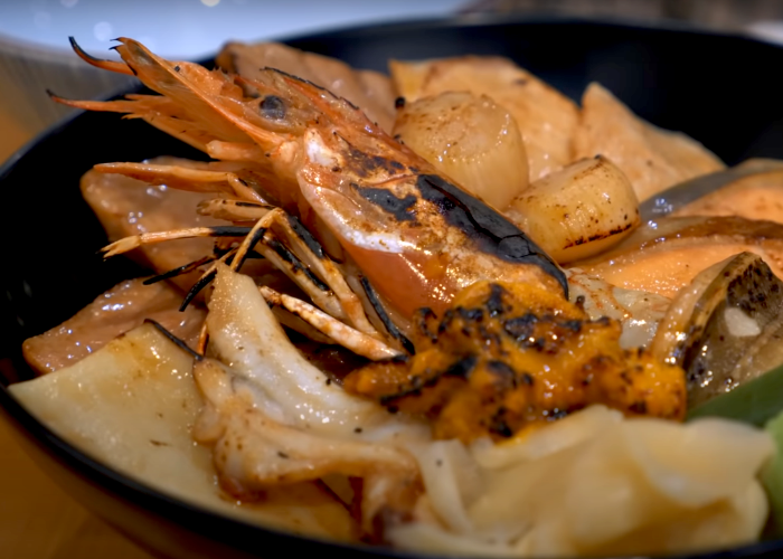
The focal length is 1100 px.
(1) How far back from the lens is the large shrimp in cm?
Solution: ~18.9 cm.
